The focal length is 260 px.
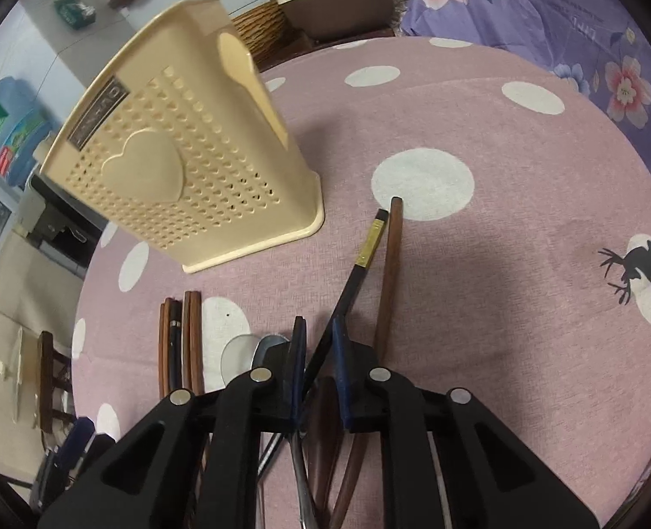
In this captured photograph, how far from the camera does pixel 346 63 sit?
312 mm

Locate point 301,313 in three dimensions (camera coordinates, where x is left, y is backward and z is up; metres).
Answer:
(0.014, -0.154, -0.029)

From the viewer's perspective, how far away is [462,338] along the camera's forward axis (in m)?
0.114

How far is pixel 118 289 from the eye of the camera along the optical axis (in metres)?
0.257

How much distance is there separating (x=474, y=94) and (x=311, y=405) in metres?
0.292

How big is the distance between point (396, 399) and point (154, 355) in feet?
0.682

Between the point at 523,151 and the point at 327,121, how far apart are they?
0.186m

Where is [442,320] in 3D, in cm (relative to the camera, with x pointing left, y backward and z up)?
(-6.0, -12.3, -2.9)

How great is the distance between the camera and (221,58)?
0.079 metres

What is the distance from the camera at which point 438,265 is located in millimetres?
137

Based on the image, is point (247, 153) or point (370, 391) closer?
point (370, 391)

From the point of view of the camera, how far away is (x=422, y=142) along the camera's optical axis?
18.2 cm

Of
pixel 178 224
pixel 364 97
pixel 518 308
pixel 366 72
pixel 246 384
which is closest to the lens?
pixel 246 384

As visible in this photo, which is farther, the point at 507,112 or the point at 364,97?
the point at 364,97

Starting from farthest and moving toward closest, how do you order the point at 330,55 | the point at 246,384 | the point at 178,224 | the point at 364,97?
the point at 330,55 → the point at 364,97 → the point at 178,224 → the point at 246,384

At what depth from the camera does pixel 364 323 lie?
0.451 ft

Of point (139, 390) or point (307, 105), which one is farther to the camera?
point (307, 105)

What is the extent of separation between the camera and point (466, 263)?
130 millimetres

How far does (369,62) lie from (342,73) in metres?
0.045

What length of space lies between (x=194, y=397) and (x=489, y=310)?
134 millimetres

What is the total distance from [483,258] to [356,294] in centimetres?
7.5

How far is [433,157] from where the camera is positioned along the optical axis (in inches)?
6.73

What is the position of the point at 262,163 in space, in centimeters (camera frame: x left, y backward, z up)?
(3.2, -12.4, 5.1)
